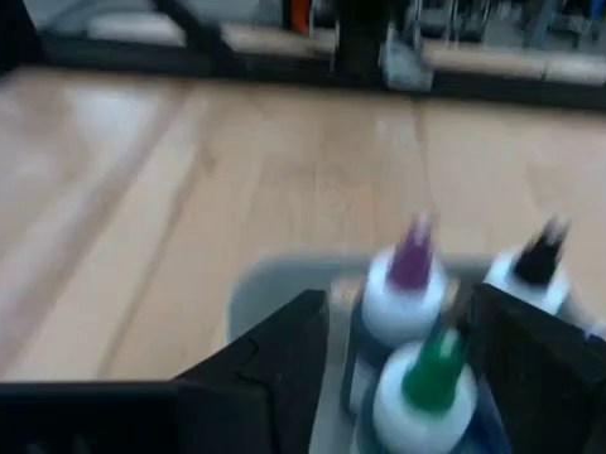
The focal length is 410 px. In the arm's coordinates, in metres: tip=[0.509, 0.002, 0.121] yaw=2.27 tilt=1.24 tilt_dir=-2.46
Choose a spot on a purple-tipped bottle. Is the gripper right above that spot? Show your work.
Purple-tipped bottle: at (398, 309)
Going straight down, the gripper lands at: (392, 344)
Error right in the picture ~ 0.003 m
Error up in the picture ~ 0.012 m
Picture right, in the arm's axes = (cos(yaw), sin(yaw)) = (cos(2.27), sin(2.27)) = (-0.644, 0.765)
Picture up, in the arm's axes = (-sin(yaw), cos(yaw)) = (-0.765, -0.644)
Move = error right * picture right + error up * picture up = 0.003 * (-0.644, 0.765) + 0.012 * (-0.765, -0.644) = (-0.011, -0.005) m
Target = tip + move = (0.509, 0.002) + (-0.011, -0.005) = (0.498, -0.003) m
Length of the move = sqrt((-0.011)**2 + (-0.005)**2) = 0.012 m
Lined up (within 0.02 m)? 0.012 < 0.02, so yes
